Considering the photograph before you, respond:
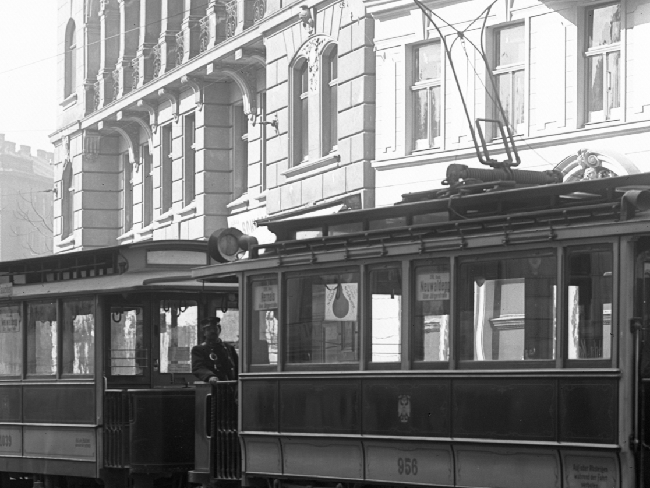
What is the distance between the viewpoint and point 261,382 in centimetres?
1665

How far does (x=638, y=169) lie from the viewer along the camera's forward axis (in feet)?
87.3

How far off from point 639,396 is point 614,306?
637 millimetres

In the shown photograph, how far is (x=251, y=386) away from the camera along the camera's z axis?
55.1 feet

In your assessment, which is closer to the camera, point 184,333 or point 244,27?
point 184,333

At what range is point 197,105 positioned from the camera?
4093cm

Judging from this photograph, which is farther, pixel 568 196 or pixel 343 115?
pixel 343 115

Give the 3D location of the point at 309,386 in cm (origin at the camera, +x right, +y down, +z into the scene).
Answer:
(-13, 122, 1589)

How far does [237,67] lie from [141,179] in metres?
8.17

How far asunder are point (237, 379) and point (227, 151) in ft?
75.7

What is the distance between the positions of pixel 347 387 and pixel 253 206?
2293cm

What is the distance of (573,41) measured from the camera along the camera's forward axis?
2781 cm

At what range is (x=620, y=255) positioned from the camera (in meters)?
12.5

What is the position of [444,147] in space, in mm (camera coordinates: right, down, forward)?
(1940, -1556, 30293)

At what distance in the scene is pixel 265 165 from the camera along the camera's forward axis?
37438 mm

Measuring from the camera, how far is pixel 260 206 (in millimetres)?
37721

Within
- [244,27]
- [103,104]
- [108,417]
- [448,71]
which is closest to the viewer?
[108,417]

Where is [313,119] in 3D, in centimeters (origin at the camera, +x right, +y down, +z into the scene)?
(-22, -231, 3475)

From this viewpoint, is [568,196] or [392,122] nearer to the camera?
[568,196]

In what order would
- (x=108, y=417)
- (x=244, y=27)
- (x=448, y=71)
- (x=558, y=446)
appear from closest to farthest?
(x=558, y=446) < (x=108, y=417) < (x=448, y=71) < (x=244, y=27)

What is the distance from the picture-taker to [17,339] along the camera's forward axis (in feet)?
70.0

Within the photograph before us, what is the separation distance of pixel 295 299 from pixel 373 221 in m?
1.32

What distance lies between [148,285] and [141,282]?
0.11 m
